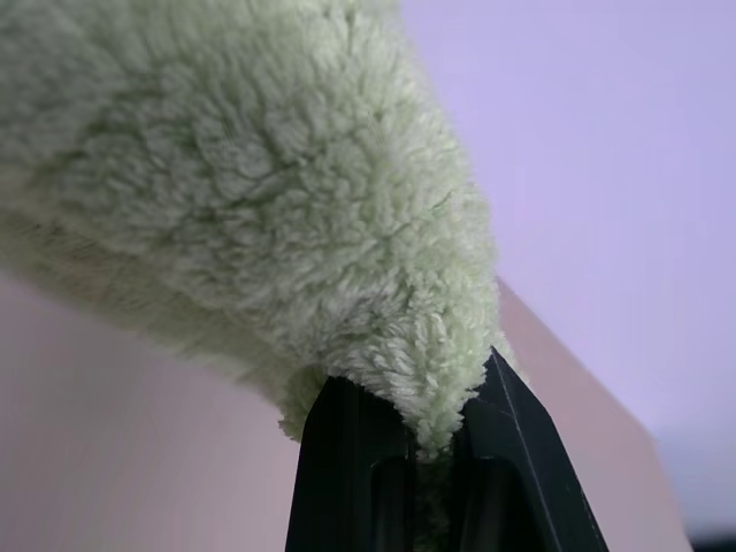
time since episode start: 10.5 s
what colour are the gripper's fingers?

black

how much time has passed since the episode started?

10.5 s have passed since the episode started.

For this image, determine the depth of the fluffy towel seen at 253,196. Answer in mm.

Its depth is about 57 millimeters.

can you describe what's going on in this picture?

a black gripper is pinching a piece of fluffy, pale green fabric that stretches up towards the top left. behind it there's a plain pinkish surface and a lavender area, both out of focus.

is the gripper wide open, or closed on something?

closed on something

